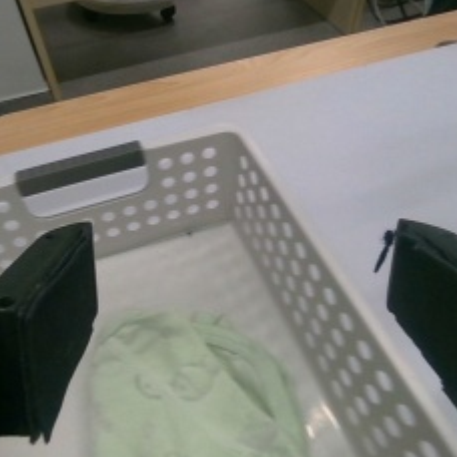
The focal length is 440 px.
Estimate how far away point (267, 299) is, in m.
0.29
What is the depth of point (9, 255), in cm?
28.6
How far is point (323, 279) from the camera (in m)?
0.22
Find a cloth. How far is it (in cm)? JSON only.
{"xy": [195, 393], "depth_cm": 23.7}
